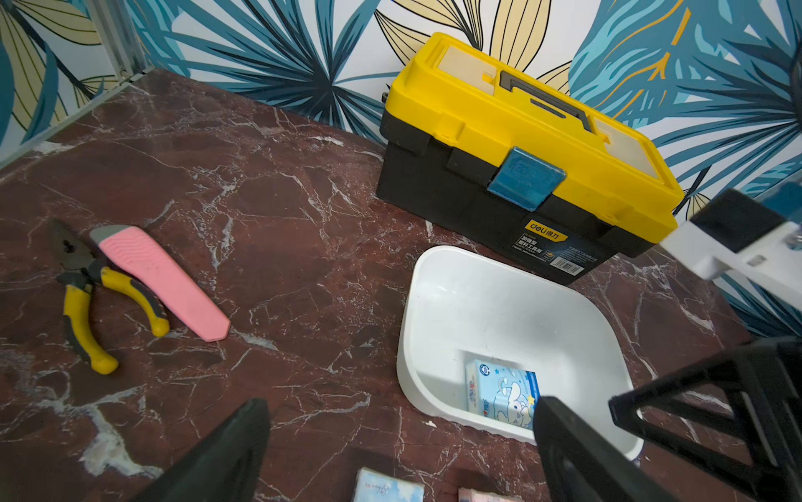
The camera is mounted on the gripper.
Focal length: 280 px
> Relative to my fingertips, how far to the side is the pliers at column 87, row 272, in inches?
Left by 10.9 in
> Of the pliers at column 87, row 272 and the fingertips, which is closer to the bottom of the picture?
The fingertips
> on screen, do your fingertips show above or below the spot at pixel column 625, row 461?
Above
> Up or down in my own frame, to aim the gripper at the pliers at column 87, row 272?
Down
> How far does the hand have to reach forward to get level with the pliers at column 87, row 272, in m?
0.151 m
